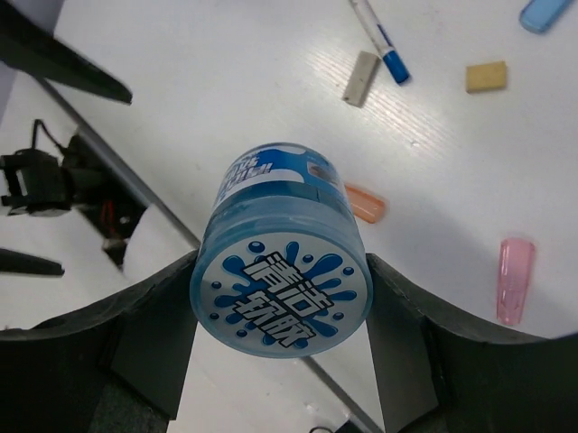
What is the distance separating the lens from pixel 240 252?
0.11 metres

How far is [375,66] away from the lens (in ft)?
1.22

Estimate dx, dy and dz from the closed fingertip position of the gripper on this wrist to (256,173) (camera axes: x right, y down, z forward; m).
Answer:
(-0.010, -0.035, -0.011)

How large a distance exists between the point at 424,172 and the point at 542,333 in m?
0.19

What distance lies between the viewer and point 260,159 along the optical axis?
0.488 ft

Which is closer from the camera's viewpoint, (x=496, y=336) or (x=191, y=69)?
(x=496, y=336)

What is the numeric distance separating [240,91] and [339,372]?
1.226 feet

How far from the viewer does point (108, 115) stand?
564mm

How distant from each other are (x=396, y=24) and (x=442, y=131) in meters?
0.12

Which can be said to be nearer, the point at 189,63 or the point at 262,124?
the point at 262,124

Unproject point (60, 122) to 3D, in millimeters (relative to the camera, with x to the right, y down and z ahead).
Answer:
(-412, -159, 609)

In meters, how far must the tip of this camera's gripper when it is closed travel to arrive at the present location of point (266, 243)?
0.04

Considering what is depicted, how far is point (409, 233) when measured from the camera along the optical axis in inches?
14.98

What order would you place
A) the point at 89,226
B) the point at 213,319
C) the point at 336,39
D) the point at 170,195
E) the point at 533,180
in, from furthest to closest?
the point at 89,226 > the point at 170,195 > the point at 336,39 > the point at 533,180 > the point at 213,319

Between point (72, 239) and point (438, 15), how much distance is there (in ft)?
2.18

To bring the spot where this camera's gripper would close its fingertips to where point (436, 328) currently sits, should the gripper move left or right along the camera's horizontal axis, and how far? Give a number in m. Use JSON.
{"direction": "right", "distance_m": 0.034}

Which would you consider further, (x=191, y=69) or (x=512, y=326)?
(x=191, y=69)

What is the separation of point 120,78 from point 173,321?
1.821 feet

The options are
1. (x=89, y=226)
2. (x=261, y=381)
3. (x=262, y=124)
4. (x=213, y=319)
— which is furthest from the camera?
(x=89, y=226)

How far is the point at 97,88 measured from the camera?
16.7cm

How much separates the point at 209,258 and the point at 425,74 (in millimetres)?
330

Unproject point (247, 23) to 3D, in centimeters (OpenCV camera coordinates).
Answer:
(-6.1, -23.7, 43.9)

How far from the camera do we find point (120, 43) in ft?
1.76

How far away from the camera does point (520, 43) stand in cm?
32.0

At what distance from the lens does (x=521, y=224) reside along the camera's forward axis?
0.34m

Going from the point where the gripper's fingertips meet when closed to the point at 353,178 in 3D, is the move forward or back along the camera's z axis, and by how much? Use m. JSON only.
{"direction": "forward", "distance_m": 0.252}

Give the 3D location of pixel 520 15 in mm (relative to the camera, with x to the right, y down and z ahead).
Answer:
(201, -178, 314)
